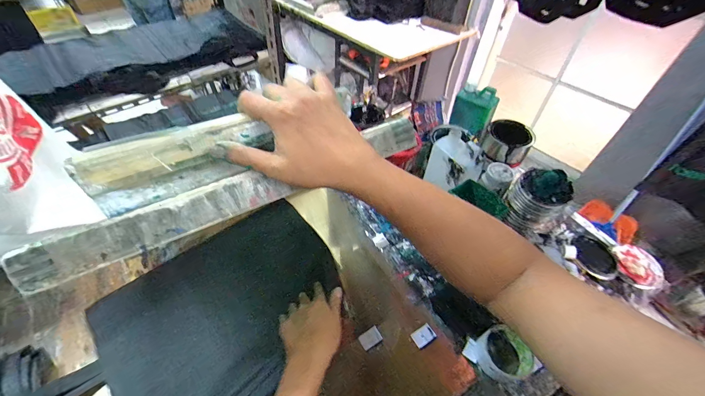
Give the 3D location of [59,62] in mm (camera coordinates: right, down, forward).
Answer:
(-1066, -492, 1097)

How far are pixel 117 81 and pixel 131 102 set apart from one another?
102 millimetres

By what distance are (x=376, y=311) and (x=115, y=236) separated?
1.520 ft

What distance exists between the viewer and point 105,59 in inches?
44.31

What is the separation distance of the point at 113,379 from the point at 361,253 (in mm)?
485

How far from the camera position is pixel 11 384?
465 mm

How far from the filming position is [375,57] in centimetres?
173.3

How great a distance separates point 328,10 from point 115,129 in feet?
4.605

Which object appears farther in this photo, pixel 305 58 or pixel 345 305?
pixel 305 58

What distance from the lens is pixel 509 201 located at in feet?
2.209

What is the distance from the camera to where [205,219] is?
0.955 ft

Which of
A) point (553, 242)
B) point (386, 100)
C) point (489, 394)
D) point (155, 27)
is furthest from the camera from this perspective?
point (386, 100)

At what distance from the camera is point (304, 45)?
91.95 inches

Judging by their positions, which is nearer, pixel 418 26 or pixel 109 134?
pixel 109 134

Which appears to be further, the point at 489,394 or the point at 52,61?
the point at 52,61

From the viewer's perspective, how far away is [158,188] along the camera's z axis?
0.298 metres

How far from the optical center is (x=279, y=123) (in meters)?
0.284

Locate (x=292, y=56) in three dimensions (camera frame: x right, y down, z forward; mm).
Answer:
(-491, -1152, 2457)

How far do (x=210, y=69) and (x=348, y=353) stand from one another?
1.092 metres

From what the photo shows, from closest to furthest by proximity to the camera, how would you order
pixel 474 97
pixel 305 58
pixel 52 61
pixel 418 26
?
pixel 474 97, pixel 52 61, pixel 418 26, pixel 305 58

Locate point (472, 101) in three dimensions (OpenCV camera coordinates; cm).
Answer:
(29.6, -23.7, 74.2)

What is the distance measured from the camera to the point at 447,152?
59.0cm

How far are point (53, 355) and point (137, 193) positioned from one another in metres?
0.498
